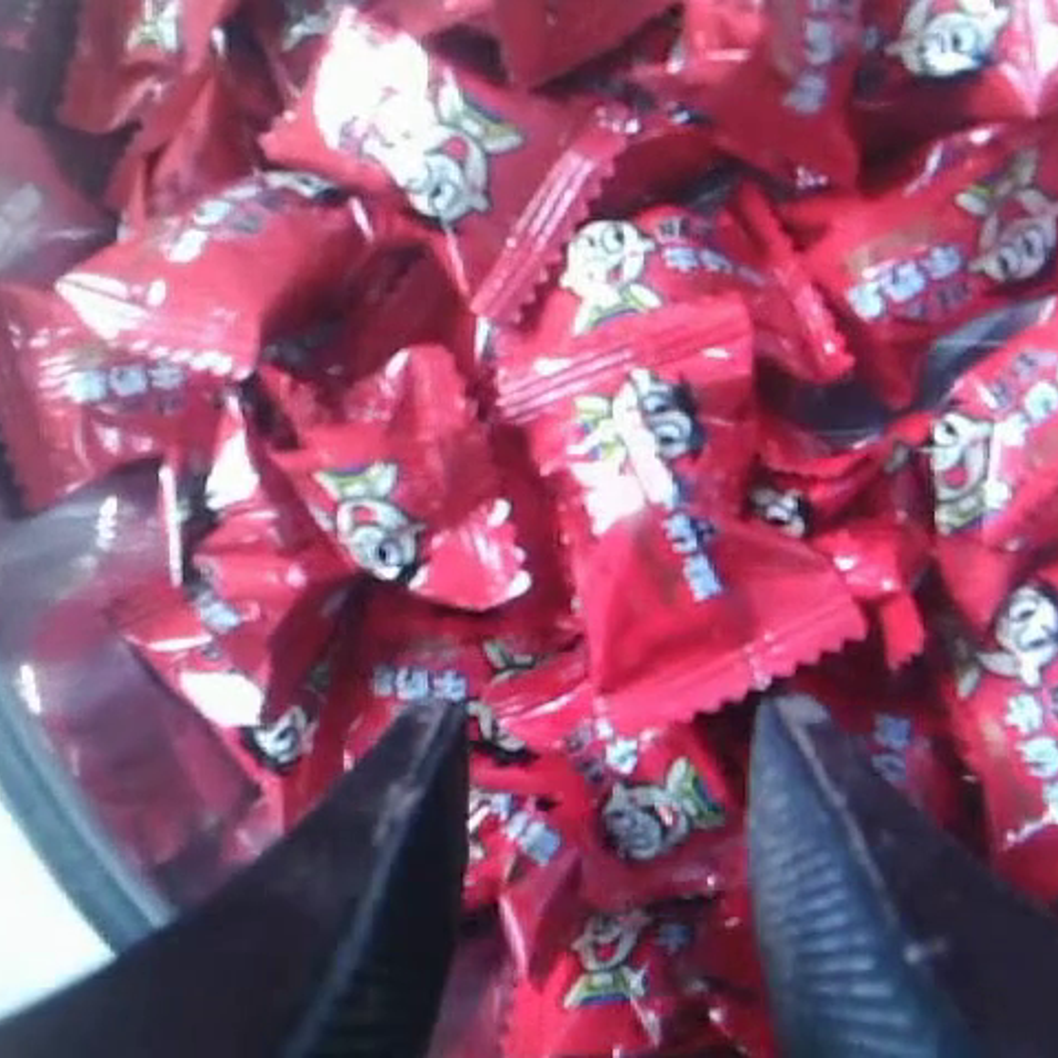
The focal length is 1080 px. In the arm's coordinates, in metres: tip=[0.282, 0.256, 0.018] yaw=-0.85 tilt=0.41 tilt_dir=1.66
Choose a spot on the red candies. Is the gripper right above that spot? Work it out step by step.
Red candies: pixel (653, 474)
Spot straight below the gripper: (631, 749)
Offset right in the picture ≈ 0.004 m
Offset up in the picture ≈ 0.033 m
Picture right, in the arm's axes = (cos(yaw), sin(yaw)) = (cos(-0.85), sin(-0.85)) = (0.660, -0.751)
Picture up, in the arm's axes = (-sin(yaw), cos(yaw)) = (0.751, 0.660)
Move = offset right * picture right + offset up * picture up = 0.004 * (0.660, -0.751) + 0.033 * (0.751, 0.660) = (0.027, 0.019) m
Target = tip + move = (0.282, 0.256) + (0.027, 0.019) = (0.309, 0.275) m
Length of the move = sqrt(0.027^2 + 0.019^2) = 0.033 m
Lined up (within 0.02 m)? 0.033 >= 0.02, so no
